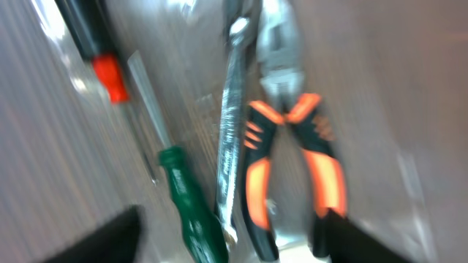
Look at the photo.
> sideways offset the pliers seen at (278,48) vs gripper
Report lengths in metres. Reply in plain English.
About 0.024 metres to the right.
> Which one, up or down in the camera frame, makes the tool point straight at the pliers seen at (278,48)? Reply in plain English.
Nudge it up.
> By how much should the gripper move forward to bring its tips level with the pliers seen at (278,48)? Report lengths in metres. Reply in plain English.
Something like 0.058 metres.
